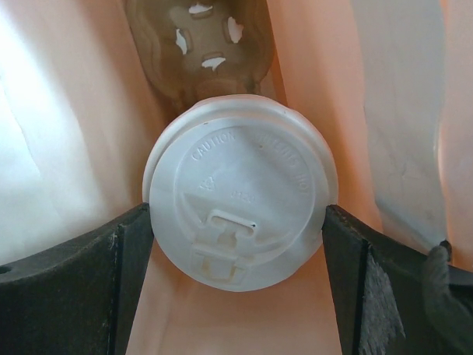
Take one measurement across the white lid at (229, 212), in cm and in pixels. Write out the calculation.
True size ≈ 8.4 cm
Edge pixels: (205, 283), (270, 100)
Size in pixels = √((270 − 205)² + (283 − 100)²) = 194 px
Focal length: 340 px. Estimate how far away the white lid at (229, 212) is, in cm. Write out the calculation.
Depth = focal length × true size / size in pixels = 340 × 8.4 / 194 = 14.7 cm
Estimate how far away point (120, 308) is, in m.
0.107
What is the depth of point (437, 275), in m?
0.067
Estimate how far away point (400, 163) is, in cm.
10.5
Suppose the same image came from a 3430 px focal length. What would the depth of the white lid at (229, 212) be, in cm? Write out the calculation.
Depth = focal length × true size / size in pixels = 3430 × 8.4 / 194 = 148.5 cm
